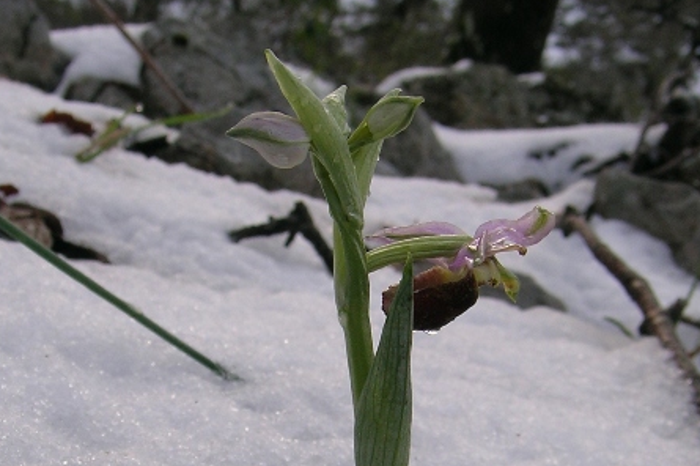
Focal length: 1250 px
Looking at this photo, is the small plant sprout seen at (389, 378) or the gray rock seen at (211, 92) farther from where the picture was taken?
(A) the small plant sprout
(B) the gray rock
(B) the gray rock

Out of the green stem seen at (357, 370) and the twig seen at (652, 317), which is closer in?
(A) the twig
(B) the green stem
(B) the green stem

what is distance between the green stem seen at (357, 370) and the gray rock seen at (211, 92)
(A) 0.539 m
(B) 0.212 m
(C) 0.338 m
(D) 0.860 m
(A) 0.539 m

